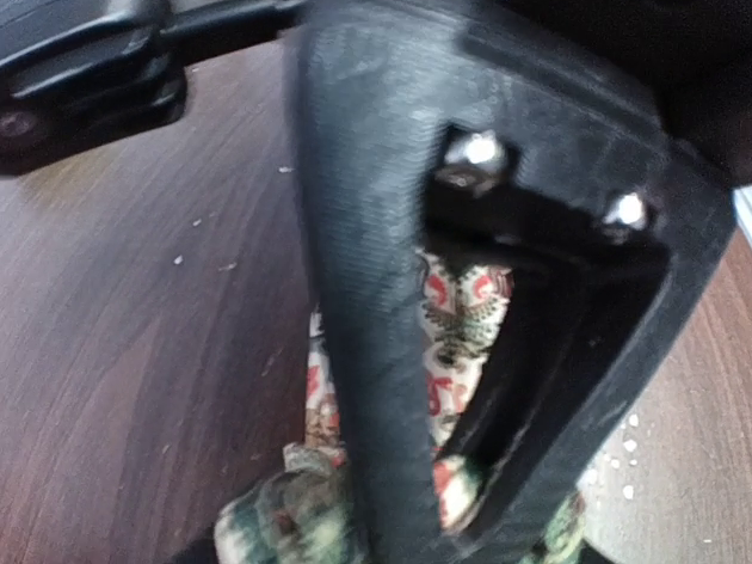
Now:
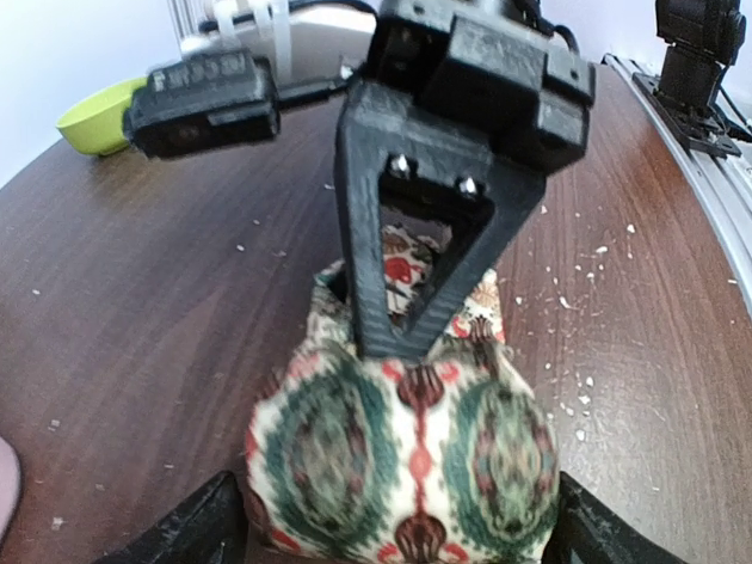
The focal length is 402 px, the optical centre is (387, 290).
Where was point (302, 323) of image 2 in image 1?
[264, 368]
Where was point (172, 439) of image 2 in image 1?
[122, 536]
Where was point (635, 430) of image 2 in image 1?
[684, 476]
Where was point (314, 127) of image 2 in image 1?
[264, 95]
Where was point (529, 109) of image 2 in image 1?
moved
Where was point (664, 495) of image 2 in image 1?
[714, 546]
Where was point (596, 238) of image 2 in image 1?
hidden
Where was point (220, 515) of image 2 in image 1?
on the gripper
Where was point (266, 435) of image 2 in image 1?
out of view
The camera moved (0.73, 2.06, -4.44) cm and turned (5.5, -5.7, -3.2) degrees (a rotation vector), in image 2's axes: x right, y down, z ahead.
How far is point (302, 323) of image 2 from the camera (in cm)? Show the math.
Match in image 1: (264, 368)
Lens distortion: small
With the camera's turn undone = (264, 368) rotated by (-5.5, 5.7, 3.2) degrees = (299, 400)
Disparity in y = 400 - 323 = 77 px
Pixels from centre = 400 - 290 = 110 px
Depth = (focal length × move down - pixels from centre × move ahead) / disparity = (402 × 2.06 - 110 × (-4.44)) / 77 = (828.12 - (-488.4)) / 77 = 1316.52 / 77 = 17.1 cm
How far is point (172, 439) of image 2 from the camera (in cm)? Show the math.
Match in image 1: (122, 536)
Lens distortion: too large to triangulate
Depth by eye ≈ 13.1 cm
